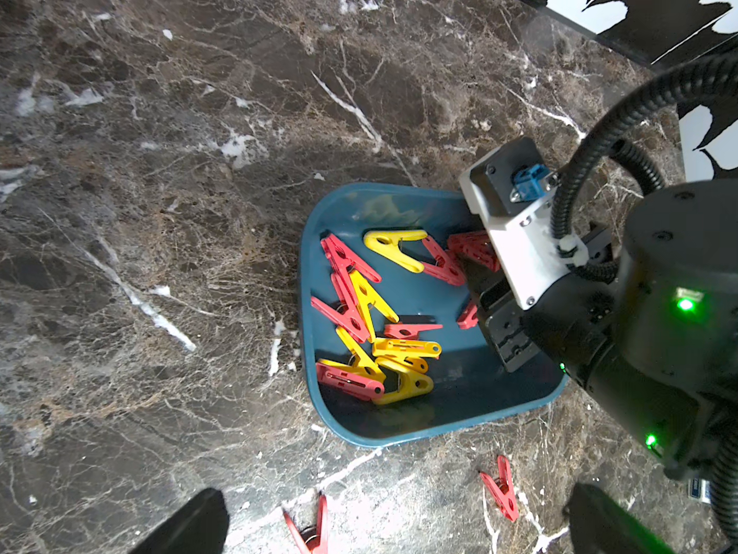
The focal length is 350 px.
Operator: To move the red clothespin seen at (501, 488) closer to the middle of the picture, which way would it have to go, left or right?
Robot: Left
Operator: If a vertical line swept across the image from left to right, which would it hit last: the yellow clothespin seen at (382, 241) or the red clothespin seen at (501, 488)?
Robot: The red clothespin
